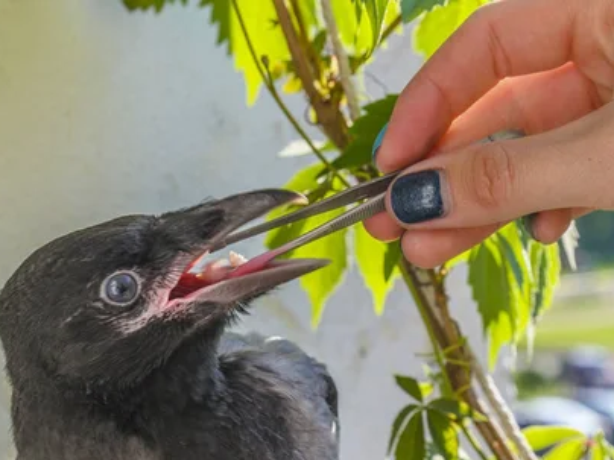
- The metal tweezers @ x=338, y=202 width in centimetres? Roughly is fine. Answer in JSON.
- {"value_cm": 1}
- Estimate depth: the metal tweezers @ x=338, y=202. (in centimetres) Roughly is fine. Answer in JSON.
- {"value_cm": 34}
